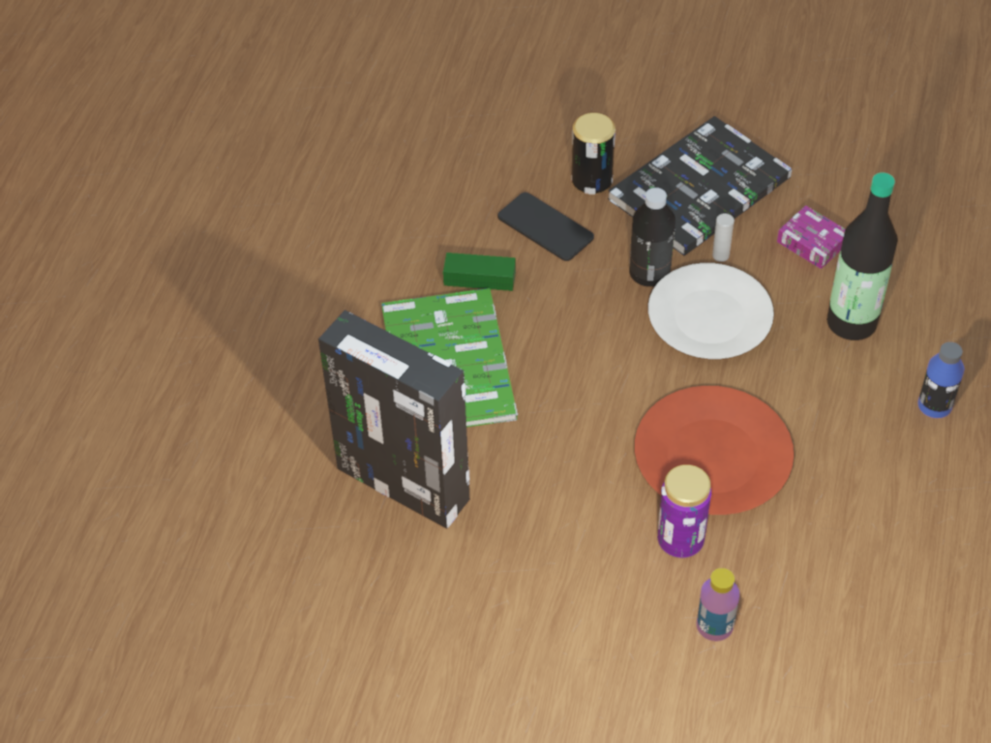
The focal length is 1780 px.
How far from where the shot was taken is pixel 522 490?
8.157ft

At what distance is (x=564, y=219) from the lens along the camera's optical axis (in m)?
2.793

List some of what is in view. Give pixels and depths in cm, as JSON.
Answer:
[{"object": "can", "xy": [592, 153], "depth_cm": 275.8}, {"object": "box", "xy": [397, 417], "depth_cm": 230.7}]

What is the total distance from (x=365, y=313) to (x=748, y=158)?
0.675 metres

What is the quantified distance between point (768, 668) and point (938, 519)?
1.125 ft

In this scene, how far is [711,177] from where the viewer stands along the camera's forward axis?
9.277 feet

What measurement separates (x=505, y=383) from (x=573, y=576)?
13.08 inches

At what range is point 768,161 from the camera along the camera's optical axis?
2.848 metres

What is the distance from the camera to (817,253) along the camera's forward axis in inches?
106.86

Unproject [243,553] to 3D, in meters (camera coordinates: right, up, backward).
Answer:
(-0.345, -0.249, -2.429)

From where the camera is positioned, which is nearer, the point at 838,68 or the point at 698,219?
the point at 698,219

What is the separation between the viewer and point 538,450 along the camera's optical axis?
2529 mm

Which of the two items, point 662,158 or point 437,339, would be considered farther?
point 662,158

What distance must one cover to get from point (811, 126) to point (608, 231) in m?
0.413

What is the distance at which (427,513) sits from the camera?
2448mm

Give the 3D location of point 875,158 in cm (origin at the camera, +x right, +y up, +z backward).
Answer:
(61.5, 34.5, -287.6)

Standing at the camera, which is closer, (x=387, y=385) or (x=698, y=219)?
(x=387, y=385)

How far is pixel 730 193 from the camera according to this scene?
280.5 cm
